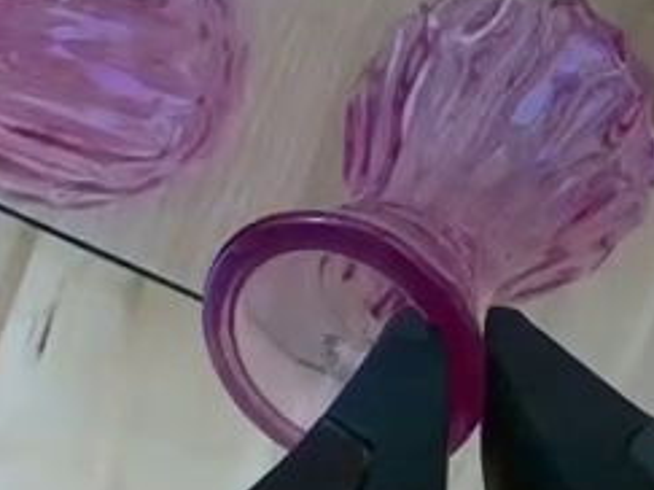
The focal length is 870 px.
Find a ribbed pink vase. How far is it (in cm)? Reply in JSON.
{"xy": [501, 125], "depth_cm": 13.8}
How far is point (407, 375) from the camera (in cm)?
8.4
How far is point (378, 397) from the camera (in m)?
0.08
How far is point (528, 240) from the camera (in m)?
0.13
